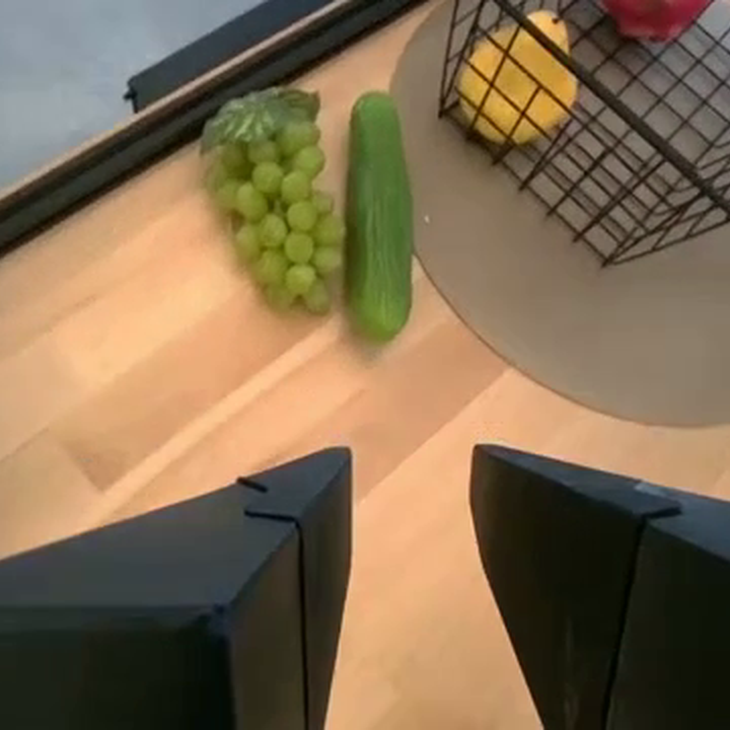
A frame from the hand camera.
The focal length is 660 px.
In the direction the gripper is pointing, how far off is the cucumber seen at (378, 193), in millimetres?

318

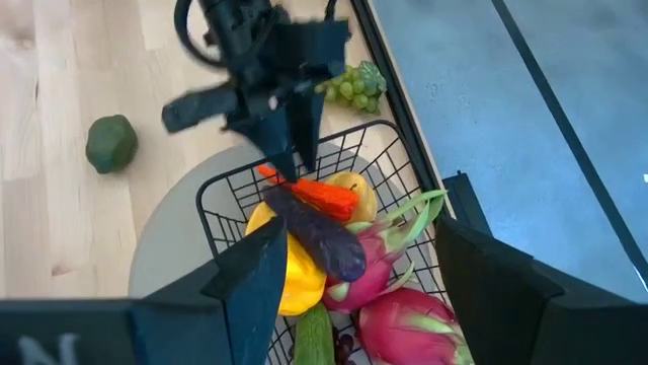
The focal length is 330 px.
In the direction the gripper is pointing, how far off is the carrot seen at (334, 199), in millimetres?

225

